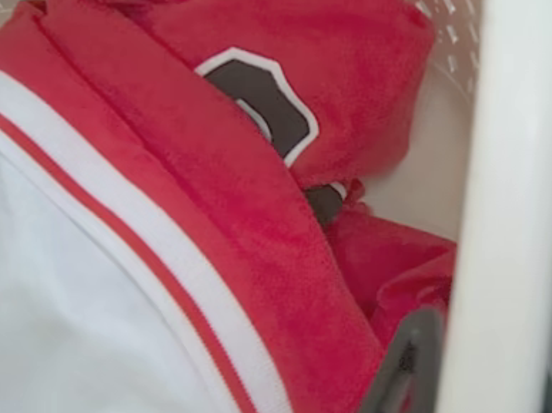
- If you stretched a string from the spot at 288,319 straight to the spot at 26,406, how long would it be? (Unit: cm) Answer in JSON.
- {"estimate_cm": 7.1}
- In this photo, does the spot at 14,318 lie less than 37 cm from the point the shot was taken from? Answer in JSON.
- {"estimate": true}
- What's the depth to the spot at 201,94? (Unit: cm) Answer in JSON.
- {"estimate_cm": 19.6}
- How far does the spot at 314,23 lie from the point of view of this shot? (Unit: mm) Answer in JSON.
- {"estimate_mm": 196}
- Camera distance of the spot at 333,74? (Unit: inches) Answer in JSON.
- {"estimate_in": 7.9}
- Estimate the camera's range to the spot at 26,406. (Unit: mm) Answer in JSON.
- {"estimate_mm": 195}
